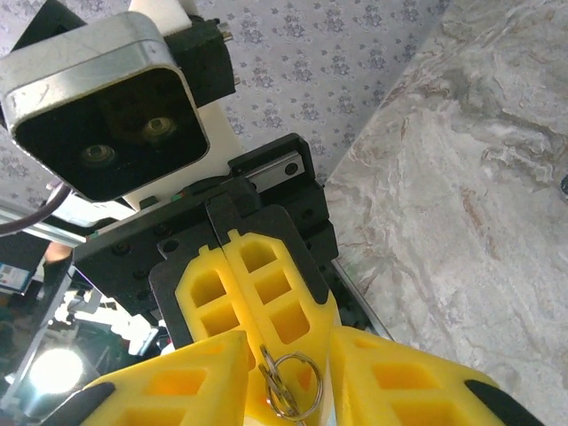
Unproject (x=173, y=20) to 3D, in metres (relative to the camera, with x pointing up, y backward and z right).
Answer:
(0.052, -0.092, -0.030)

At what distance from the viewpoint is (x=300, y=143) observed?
14.9 centimetres

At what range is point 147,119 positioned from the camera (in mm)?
94

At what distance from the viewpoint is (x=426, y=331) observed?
0.437 m

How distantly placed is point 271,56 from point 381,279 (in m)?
0.487

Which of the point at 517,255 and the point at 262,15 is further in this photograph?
the point at 262,15

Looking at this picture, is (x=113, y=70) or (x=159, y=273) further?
(x=159, y=273)

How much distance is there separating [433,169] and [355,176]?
0.604 feet

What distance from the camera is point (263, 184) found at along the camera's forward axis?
0.152 metres

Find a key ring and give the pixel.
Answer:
(291, 383)

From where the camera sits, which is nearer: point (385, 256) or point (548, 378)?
point (548, 378)

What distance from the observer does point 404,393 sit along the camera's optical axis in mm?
60

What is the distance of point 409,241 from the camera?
518 mm

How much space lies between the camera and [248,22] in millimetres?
665

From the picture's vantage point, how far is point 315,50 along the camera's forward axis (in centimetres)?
72.0

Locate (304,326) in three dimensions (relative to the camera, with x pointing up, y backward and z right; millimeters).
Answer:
(-36, -112, 6)

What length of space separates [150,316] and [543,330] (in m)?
0.369

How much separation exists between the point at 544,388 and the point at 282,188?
33.8 cm
